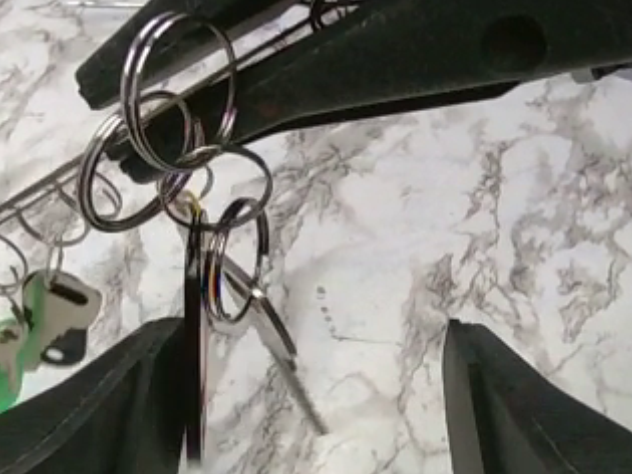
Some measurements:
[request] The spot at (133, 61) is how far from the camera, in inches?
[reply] Around 5.0 in
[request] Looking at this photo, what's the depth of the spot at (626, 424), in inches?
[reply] Around 18.3 in
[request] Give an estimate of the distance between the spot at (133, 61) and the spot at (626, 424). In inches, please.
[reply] Around 16.8 in
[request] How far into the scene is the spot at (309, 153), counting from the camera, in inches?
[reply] Around 24.3 in
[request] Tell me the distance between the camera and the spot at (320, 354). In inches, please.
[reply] Around 19.1 in
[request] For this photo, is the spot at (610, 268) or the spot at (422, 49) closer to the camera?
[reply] The spot at (422, 49)
